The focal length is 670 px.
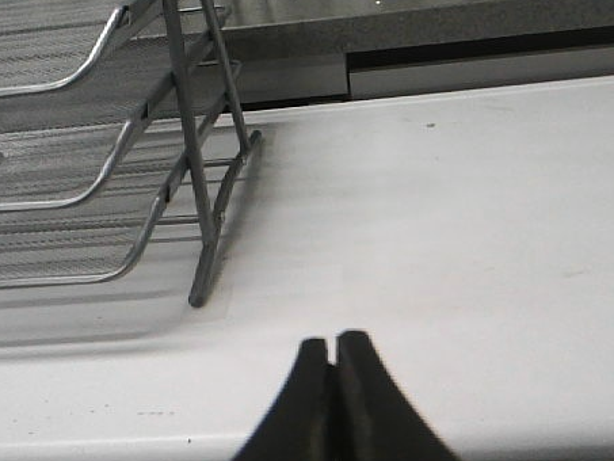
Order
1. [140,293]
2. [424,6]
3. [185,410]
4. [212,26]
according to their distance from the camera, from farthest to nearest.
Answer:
[424,6] → [212,26] → [140,293] → [185,410]

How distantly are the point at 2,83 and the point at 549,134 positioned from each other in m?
0.446

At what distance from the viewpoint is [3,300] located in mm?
488

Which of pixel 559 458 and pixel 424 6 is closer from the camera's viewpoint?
pixel 559 458

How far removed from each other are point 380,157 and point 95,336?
0.969 feet

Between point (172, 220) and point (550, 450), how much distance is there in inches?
12.96

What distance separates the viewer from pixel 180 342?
16.49 inches

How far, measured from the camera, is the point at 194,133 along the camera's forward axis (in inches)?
18.22

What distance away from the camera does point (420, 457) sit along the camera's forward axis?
75 mm

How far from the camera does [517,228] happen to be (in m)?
0.476

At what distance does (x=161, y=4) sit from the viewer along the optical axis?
1.433ft

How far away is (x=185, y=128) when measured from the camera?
1.510 feet

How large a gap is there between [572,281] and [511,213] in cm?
9.0

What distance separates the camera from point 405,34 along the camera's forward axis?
0.689 m

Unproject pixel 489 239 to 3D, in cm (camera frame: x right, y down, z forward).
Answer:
(12.9, 0.6, 46.9)

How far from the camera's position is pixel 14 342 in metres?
0.442

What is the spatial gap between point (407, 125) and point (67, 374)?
0.396 metres

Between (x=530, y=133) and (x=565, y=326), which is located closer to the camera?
(x=565, y=326)

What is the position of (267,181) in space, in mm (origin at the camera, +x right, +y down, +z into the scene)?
(-35, -44, 595)

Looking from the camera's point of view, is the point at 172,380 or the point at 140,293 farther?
the point at 140,293

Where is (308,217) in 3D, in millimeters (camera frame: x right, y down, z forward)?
(1, -10, 532)

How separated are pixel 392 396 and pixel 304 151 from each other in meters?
0.559

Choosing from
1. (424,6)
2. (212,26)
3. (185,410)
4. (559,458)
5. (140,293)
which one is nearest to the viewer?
(559,458)
